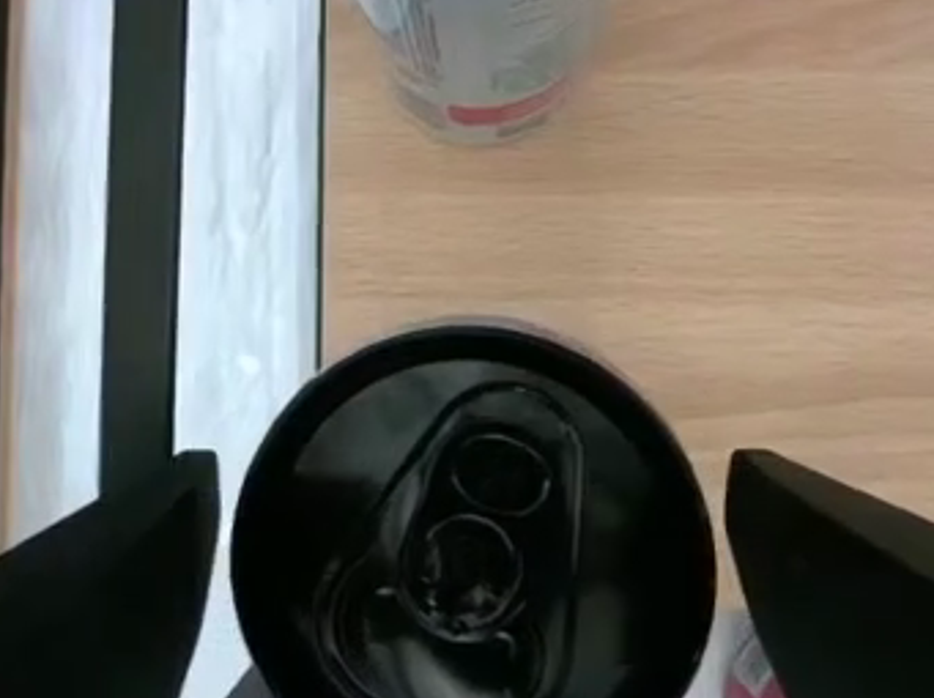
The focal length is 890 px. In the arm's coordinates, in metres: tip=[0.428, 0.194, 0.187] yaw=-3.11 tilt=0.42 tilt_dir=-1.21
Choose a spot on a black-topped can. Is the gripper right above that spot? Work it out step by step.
Black-topped can: pixel (475, 567)
Going straight down, the gripper lands at: (464, 486)
Gap right in the picture ≈ 0.002 m
Gap up in the picture ≈ -0.008 m
Picture right, in the arm's axes = (cos(yaw), sin(yaw)) = (cos(-3.11), sin(-3.11)) = (-1.000, -0.032)
Picture up, in the arm's axes = (-sin(yaw), cos(yaw)) = (0.032, -1.000)
Move = gap right × picture right + gap up × picture up = 0.002 × (-1.000, -0.032) + (-0.008) × (0.032, -1.000) = (-0.002, 0.008) m
Goal = tip + move = (0.428, 0.194) + (-0.002, 0.008) = (0.426, 0.202) m
Distance to move = √((-0.002)² + 0.008²) = 0.008 m
Lined up (within 0.02 m)? 0.008 < 0.02, so yes
